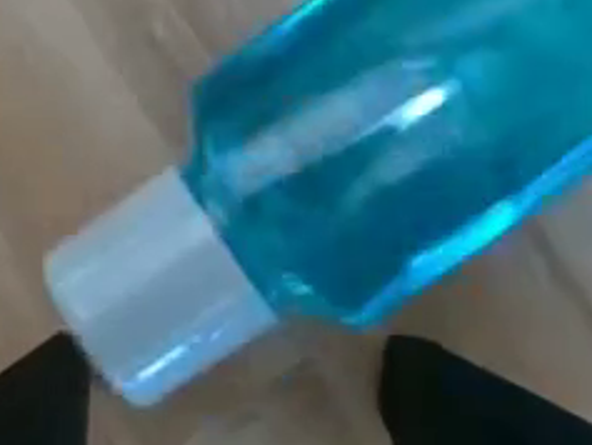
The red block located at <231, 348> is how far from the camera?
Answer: I don't see a red block.
white cap visible?
Answer: yes
